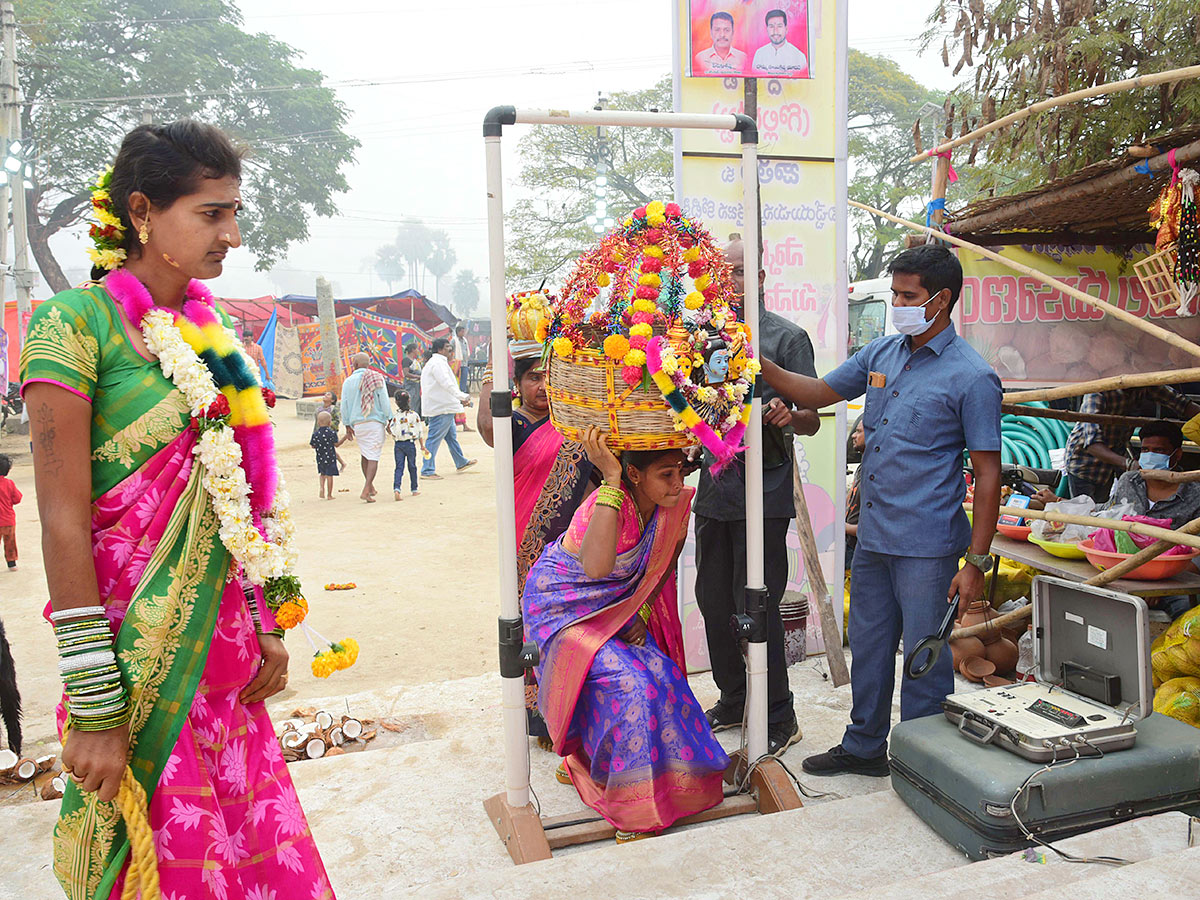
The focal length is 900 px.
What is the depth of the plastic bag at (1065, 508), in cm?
480.5
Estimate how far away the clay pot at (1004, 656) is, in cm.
465.2
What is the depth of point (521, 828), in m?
3.03
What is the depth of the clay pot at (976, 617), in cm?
463.7
